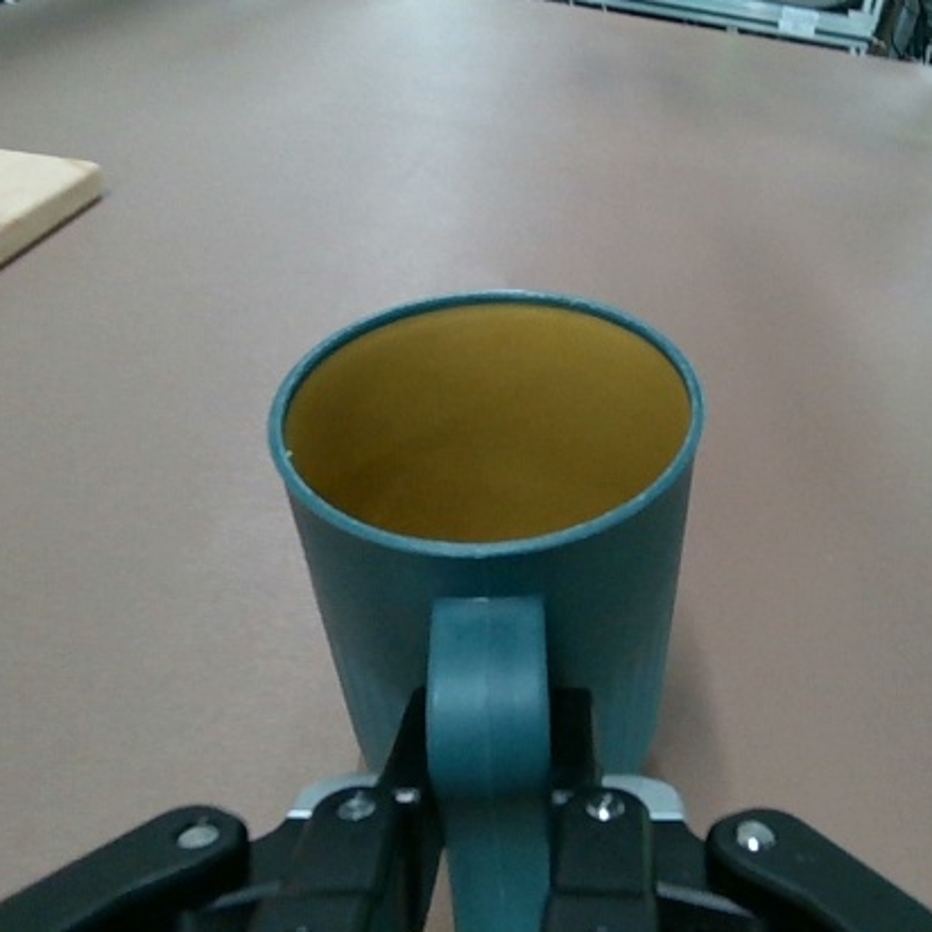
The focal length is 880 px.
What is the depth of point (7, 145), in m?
0.53
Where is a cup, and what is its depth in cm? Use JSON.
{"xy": [485, 449], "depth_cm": 20.9}
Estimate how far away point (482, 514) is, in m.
0.22
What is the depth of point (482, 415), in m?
0.20
